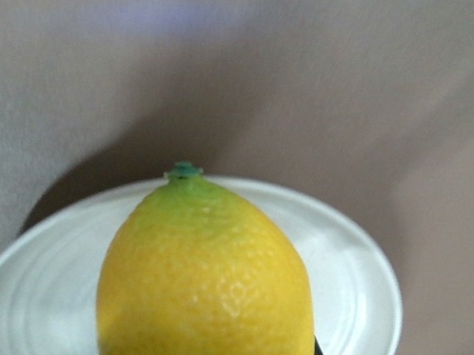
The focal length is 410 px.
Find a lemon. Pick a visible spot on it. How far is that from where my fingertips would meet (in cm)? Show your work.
Where the fingertips would meet: pixel (219, 350), depth ≈ 16.4 cm
Lemon: pixel (204, 316), depth ≈ 9.3 cm
Forward = object depth - fingertip depth = 9.3 - 16.4 = -7.1 cm
Right of the fingertips ≈ 0.1 cm
Down from the fingertips ≈ -3.3 cm
Distance = √(forward² + right² + down²) = √((-7.1)² + 0.1² + (-3.3)²) = 7.8 cm
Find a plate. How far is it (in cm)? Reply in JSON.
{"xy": [26, 323], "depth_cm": 18.7}
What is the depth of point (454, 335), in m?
0.25
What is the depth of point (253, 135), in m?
0.17
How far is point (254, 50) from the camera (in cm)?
14.8
